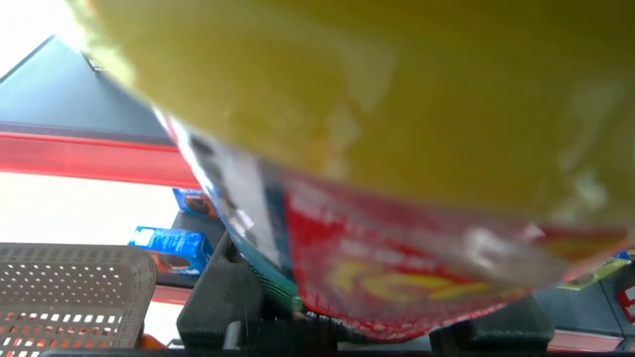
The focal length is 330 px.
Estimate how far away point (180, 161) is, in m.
0.27
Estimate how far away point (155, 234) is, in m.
0.53
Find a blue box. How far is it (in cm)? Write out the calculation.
Pixel: (180, 248)
Endpoints: (168, 272), (172, 229)
Span in pixels = √((172 - 168)² + (272 - 229)²) = 43 px
True span ≈ 7.3 cm
Depth = focal length × true span / span in pixels = 330 × 7.3 / 43 = 56.0 cm
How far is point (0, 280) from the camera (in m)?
0.28
